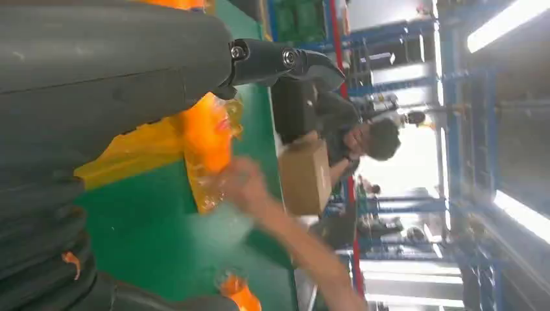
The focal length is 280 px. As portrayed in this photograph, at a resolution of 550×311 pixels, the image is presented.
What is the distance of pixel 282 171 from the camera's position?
0.90 meters

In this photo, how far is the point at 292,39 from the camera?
256.2 cm
